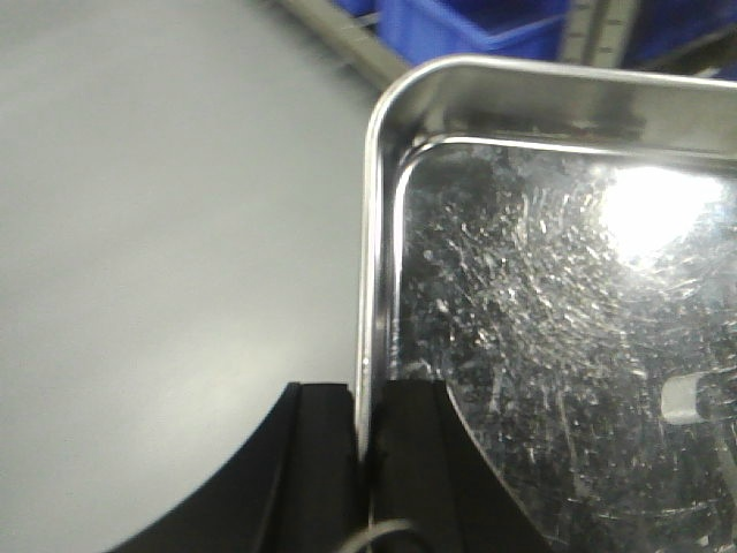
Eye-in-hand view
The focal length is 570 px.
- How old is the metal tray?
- Can't tell from the photo
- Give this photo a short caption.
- Gripper at the edge of a shiny metal tray
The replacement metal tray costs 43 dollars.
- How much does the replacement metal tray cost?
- 43 dollars
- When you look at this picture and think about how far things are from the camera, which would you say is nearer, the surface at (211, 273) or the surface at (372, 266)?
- The surface at (372, 266)
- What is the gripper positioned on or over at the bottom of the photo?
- The rim of the metal tray
